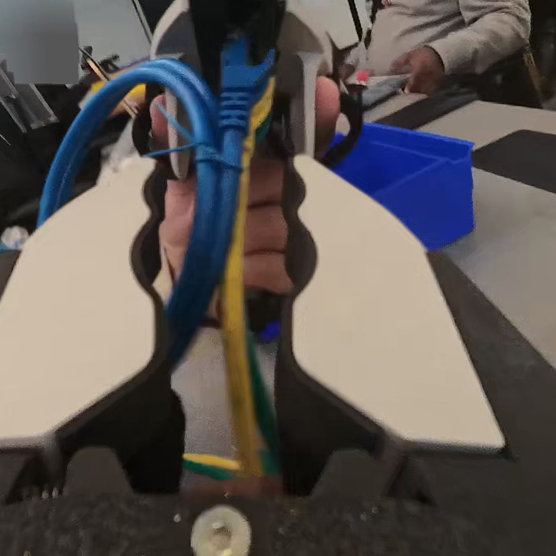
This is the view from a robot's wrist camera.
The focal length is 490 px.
What's the depth to the spot at (358,552)?
Approximately 55 millimeters

What's the depth to the spot at (518,38)?
Approximately 1180 millimeters

What's the depth to the spot at (502,368)?
Approximately 78 millimeters

What's the depth to the spot at (371,459)?
Approximately 66 millimeters

What's the depth to the spot at (148,197)?
Approximately 105 millimeters

